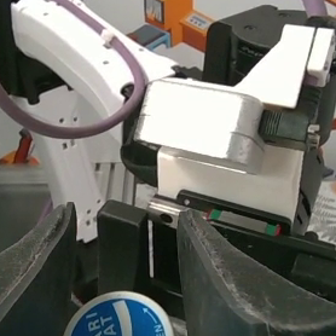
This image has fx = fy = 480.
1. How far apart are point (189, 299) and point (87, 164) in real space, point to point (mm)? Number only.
447
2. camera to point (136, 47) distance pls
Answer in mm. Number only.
376
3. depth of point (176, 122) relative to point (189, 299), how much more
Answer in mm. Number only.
42
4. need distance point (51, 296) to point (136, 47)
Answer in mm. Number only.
300
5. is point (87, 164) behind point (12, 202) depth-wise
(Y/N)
N
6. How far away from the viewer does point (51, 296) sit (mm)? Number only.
103
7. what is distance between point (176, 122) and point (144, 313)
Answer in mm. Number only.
69
